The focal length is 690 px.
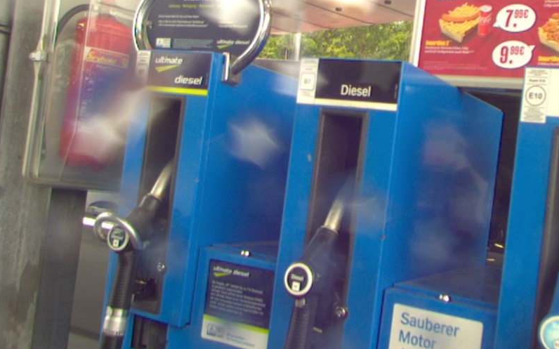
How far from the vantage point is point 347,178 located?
1.85 m

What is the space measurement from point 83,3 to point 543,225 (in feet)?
5.08

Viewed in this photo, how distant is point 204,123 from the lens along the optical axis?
137 cm

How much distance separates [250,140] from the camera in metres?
1.48

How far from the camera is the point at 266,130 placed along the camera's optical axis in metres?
1.53

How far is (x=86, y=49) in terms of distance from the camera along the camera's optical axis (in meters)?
1.78

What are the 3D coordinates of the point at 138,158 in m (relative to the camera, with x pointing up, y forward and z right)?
(0.05, 1.94, -0.39)

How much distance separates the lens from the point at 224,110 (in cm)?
140

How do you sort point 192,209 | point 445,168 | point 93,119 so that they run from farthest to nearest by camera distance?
1. point 192,209
2. point 93,119
3. point 445,168

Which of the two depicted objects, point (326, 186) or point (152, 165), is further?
point (152, 165)

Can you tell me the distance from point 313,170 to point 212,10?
0.49 m

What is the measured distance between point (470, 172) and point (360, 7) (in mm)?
13108

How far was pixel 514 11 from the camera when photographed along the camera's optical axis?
1280mm

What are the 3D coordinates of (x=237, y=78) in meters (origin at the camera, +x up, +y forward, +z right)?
(0.18, 1.34, -0.08)

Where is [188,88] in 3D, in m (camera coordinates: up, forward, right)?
(0.17, 1.38, -0.18)

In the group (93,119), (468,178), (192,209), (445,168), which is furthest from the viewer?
(192,209)

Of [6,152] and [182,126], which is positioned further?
[6,152]

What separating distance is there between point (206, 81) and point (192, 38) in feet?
0.55

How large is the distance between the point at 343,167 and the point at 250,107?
53cm

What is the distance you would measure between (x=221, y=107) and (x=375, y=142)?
0.32 m

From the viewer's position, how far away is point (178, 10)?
150 cm

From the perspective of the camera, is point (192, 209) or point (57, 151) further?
point (192, 209)

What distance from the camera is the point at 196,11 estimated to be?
1.33m
